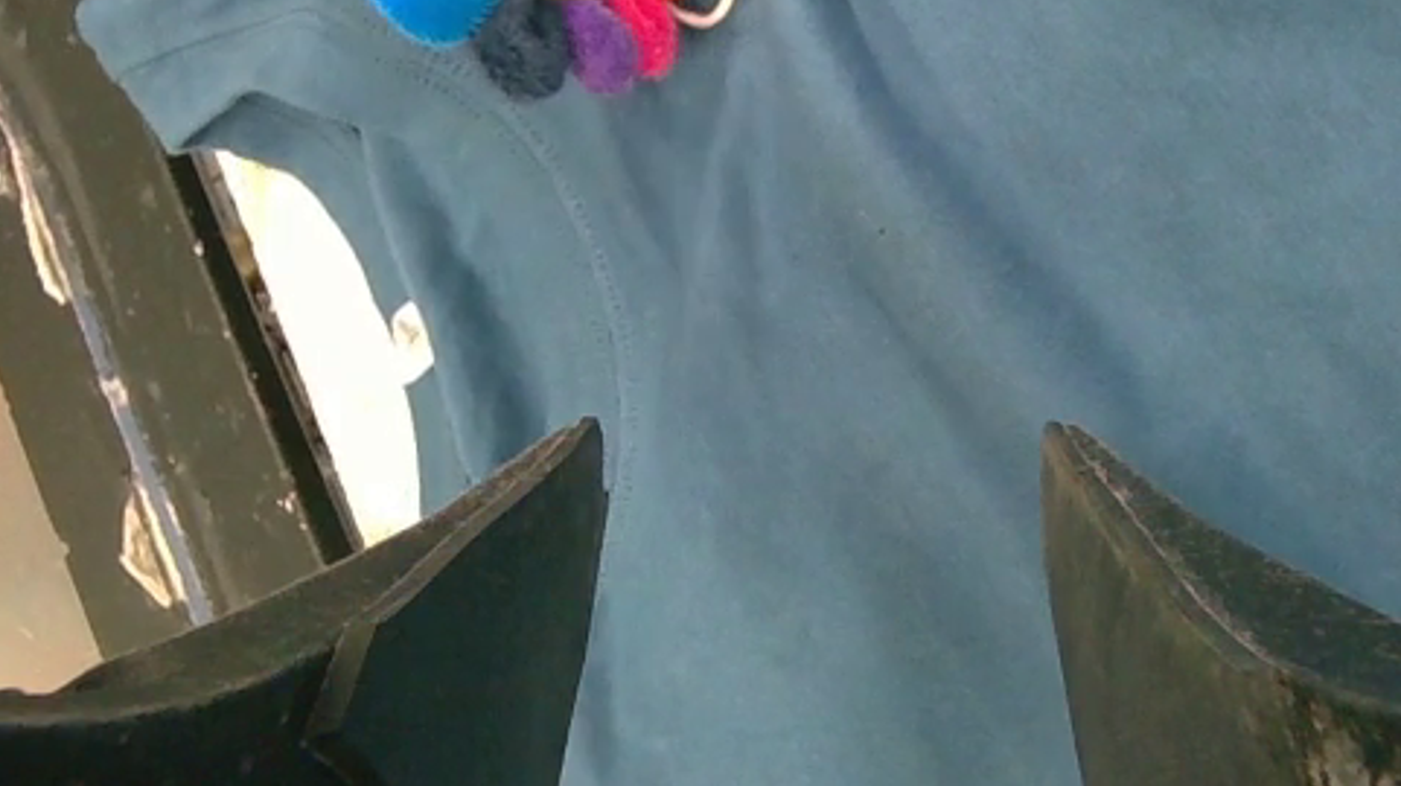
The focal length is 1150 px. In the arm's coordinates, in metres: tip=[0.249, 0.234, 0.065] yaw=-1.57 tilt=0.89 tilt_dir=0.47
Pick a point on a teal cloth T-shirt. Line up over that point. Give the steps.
Teal cloth T-shirt: at (1245, 65)
Going straight down, the gripper lands at: (971, 394)
Offset right in the picture: about 0.044 m
Offset up in the picture: about 0.051 m
Picture right, in the arm's axes = (cos(yaw), sin(yaw)) = (cos(-1.57), sin(-1.57)) = (0.001, -1.000)
Picture up, in the arm's axes = (-sin(yaw), cos(yaw)) = (1.000, 0.001)
Move = offset right * picture right + offset up * picture up = 0.044 * (0.001, -1.000) + 0.051 * (1.000, 0.001) = (0.051, -0.044) m
Target = tip + move = (0.249, 0.234) + (0.051, -0.044) = (0.300, 0.190) m
Length of the move = sqrt(0.051^2 + (-0.044)^2) = 0.067 m
Lined up to begin with (within 0.02 m)? 0.067 >= 0.02, so no
